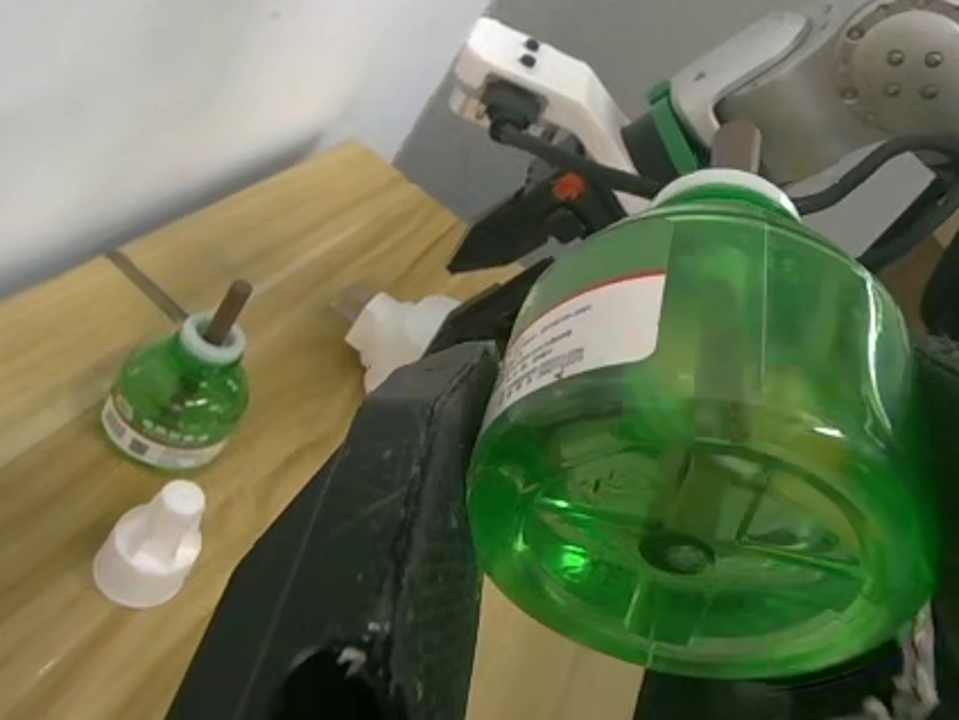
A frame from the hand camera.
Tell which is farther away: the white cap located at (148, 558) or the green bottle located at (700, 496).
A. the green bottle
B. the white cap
B
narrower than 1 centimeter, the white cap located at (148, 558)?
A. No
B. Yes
A
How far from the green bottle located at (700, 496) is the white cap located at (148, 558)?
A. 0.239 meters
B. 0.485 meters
A
